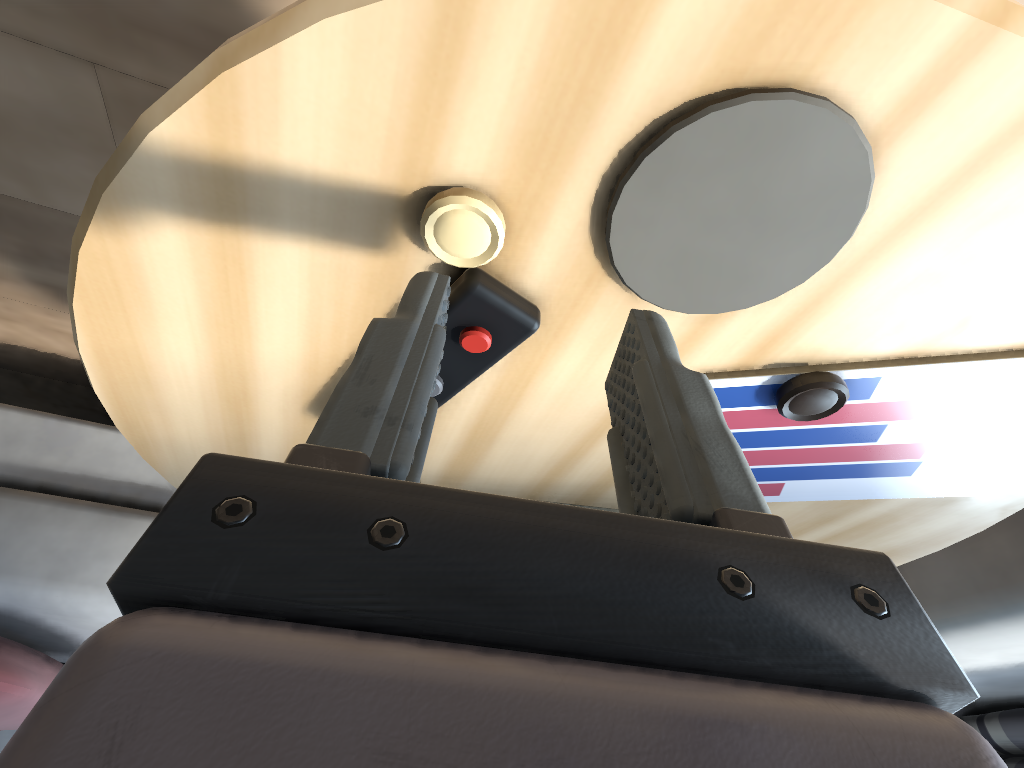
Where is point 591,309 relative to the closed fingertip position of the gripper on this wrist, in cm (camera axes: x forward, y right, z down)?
(7.6, 2.9, -1.8)

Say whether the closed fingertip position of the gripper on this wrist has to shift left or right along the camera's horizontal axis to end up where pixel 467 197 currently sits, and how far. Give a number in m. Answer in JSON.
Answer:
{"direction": "left", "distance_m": 0.022}

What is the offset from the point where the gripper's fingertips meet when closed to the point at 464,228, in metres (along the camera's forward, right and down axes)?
(0.037, -0.024, -0.042)

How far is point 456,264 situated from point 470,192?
3.0cm

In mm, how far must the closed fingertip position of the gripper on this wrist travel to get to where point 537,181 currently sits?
64

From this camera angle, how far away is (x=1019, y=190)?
17.5 centimetres

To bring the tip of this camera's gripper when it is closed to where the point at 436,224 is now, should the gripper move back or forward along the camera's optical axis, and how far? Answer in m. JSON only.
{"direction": "forward", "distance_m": 0.037}

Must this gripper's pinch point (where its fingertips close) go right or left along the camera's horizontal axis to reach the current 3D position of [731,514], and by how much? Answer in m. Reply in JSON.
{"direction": "right", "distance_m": 0.030}

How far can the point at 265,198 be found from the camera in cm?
19.4

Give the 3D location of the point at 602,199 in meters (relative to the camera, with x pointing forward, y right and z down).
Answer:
(0.186, 0.033, -0.067)

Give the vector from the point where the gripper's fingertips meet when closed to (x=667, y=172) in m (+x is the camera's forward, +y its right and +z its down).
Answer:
(0.018, 0.046, -0.055)

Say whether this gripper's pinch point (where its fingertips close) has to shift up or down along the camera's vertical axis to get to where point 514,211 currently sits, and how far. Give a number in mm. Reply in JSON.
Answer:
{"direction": "up", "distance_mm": 50}

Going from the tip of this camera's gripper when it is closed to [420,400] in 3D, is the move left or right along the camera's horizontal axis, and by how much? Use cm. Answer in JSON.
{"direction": "left", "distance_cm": 2.4}

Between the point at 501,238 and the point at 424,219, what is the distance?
0.029m

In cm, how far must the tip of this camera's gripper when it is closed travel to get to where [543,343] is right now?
9.5

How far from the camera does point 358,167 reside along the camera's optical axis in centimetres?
18.2

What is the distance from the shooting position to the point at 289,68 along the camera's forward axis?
0.518 feet

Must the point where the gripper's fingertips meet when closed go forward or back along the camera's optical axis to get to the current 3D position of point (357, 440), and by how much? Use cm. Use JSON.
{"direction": "back", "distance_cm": 6.8}

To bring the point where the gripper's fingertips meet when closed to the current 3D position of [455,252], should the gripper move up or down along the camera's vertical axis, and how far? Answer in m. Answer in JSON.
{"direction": "up", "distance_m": 0.035}
